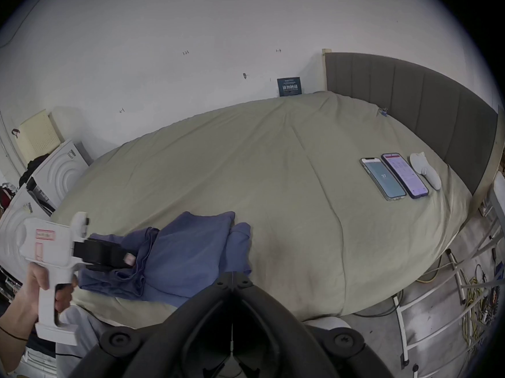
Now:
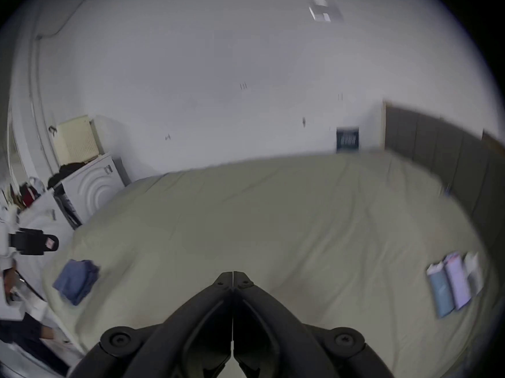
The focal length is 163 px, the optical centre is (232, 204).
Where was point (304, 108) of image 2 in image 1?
[244, 63]
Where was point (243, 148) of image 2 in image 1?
[191, 107]
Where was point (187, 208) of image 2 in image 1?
[142, 158]
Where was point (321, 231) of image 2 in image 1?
[249, 146]
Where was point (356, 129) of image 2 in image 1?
[297, 78]
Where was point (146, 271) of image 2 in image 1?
[112, 208]
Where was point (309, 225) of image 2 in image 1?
[239, 144]
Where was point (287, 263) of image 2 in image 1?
[218, 169]
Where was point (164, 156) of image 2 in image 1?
[120, 128]
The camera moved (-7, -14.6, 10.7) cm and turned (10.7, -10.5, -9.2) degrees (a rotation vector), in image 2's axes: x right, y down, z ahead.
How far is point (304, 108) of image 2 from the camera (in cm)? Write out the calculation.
Match in image 1: (244, 63)
Lens distortion: too large to triangulate
Estimated depth ≈ 84.0 cm
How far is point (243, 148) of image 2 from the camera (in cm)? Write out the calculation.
Match in image 1: (191, 107)
Lens distortion: too large to triangulate
Estimated depth ≈ 108.2 cm
